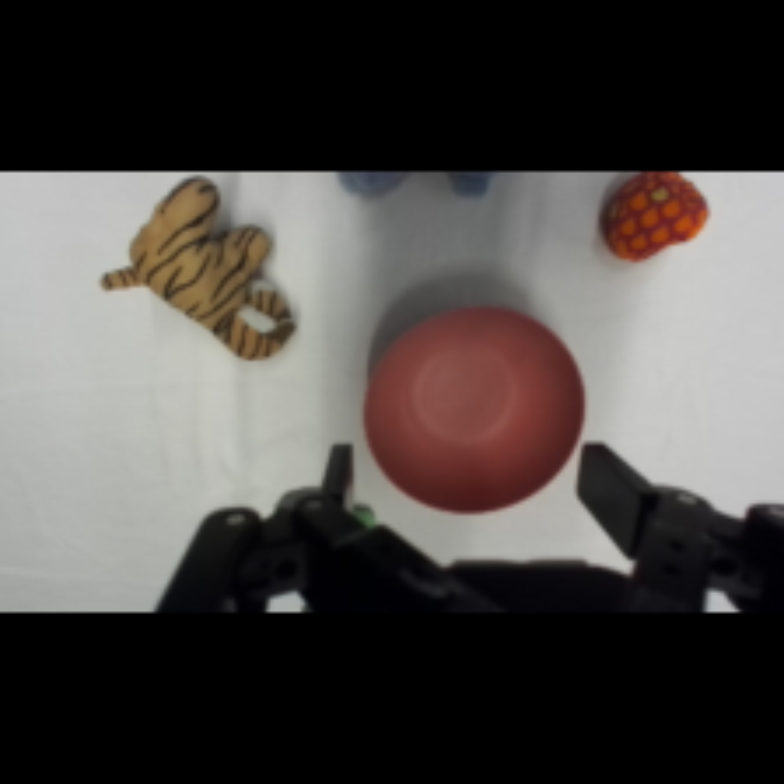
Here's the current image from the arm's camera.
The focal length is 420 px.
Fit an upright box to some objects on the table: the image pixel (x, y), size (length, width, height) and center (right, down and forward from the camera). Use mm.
tiger plush toy: [180, 253]; [118, 101, 73]; [-126, -83, 333] mm
red bowl: [474, 411]; [170, 170, 54]; [66, 17, 369] mm

